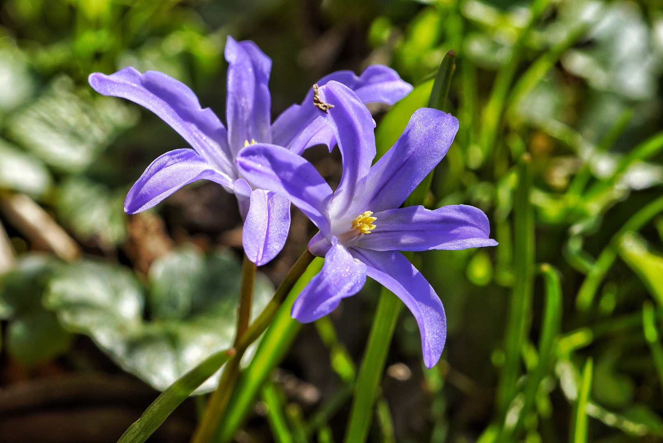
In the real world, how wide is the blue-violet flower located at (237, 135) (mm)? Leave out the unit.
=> 35
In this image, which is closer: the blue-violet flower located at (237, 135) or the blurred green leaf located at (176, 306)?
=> blue-violet flower
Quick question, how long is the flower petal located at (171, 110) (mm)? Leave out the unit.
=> 20
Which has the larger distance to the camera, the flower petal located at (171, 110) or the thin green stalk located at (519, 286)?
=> thin green stalk
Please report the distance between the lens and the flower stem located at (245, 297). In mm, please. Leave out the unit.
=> 93
